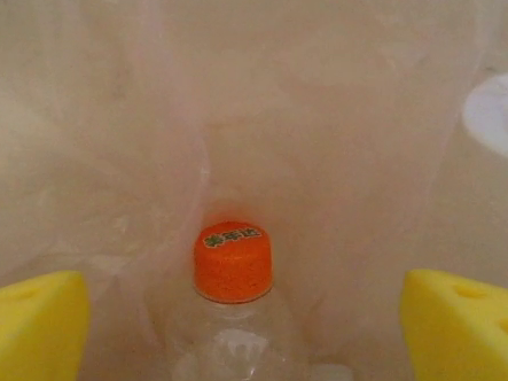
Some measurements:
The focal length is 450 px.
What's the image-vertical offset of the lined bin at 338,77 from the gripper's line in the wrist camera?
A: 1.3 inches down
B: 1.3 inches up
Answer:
B
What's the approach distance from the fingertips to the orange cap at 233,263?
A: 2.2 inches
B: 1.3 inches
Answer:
A
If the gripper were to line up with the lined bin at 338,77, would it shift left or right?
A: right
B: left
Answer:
A
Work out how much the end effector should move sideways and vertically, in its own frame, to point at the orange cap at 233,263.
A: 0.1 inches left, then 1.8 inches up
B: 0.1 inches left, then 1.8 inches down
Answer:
B
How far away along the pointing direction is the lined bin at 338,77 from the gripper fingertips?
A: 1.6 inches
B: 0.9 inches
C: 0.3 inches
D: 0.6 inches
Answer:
A
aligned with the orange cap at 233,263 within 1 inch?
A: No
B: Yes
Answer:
A
